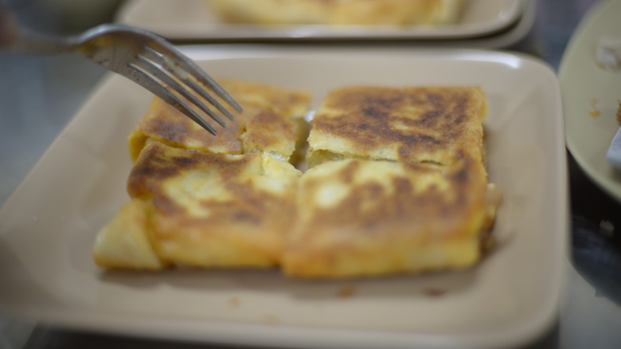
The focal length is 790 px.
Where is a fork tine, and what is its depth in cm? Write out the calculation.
Location: (192, 70)
Edge pixels: (153, 41), (241, 108)
Size in the image = √((241 − 153)² + (108 − 41)²) = 111 px
Physical size ≈ 4.6 cm
Distance from the camera = focal length × physical size / size in the image = 790 × 4.6 / 111 = 32.7 cm
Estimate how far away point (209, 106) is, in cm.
34.2
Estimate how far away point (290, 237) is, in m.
0.276
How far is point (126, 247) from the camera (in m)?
0.282
